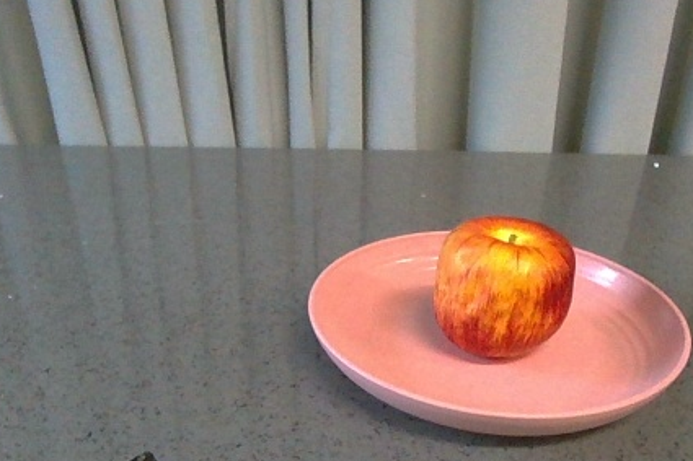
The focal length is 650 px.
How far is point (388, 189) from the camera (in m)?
0.60
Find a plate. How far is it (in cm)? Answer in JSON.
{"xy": [622, 344], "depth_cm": 34.3}
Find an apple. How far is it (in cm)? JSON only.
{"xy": [506, 267], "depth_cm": 29.8}
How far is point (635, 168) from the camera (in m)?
0.67
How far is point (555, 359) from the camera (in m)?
0.34
